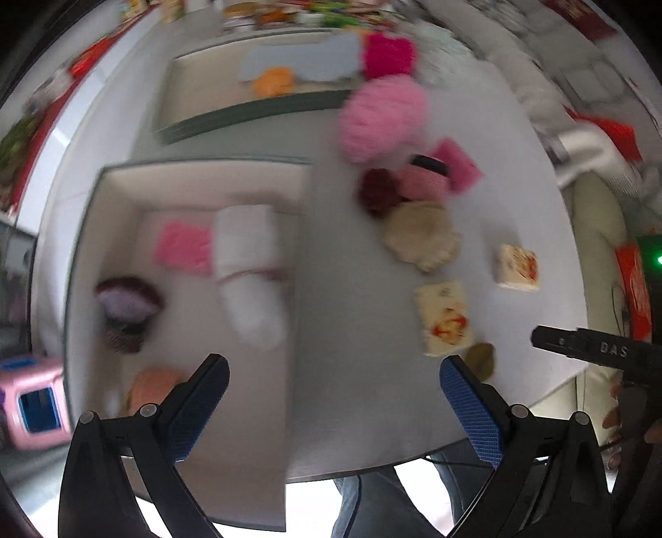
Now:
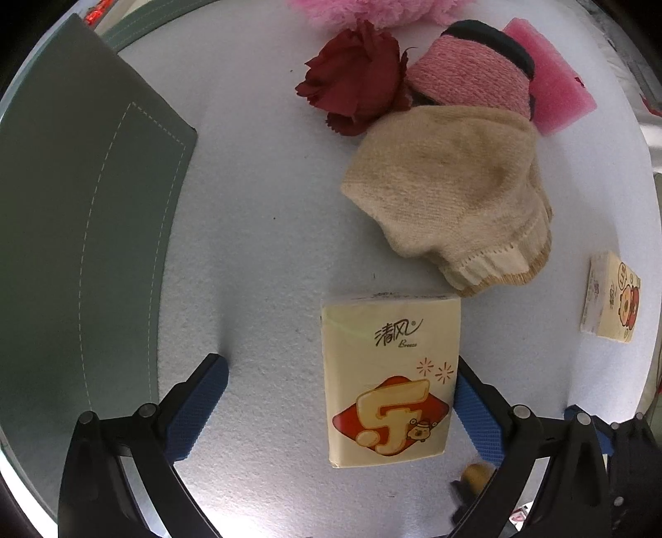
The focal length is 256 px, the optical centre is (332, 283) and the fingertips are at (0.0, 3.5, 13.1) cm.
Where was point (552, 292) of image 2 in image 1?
[471, 264]
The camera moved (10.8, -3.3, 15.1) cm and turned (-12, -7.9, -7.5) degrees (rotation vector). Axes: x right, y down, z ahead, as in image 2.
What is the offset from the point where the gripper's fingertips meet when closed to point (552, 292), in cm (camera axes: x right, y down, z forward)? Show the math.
Match in image 1: (471, 264)
Lens distortion: too large to triangulate
Estimated depth ≈ 12.5 cm
Right of the camera ≈ 14.9 cm
Down from the camera ≈ 0.6 cm
Offset = (right, down, depth) - fingertips = (14.9, 0.6, 12.5) - (0.0, 3.5, 13.1) = (14.9, -2.9, -0.6) cm
Between the fingers? no
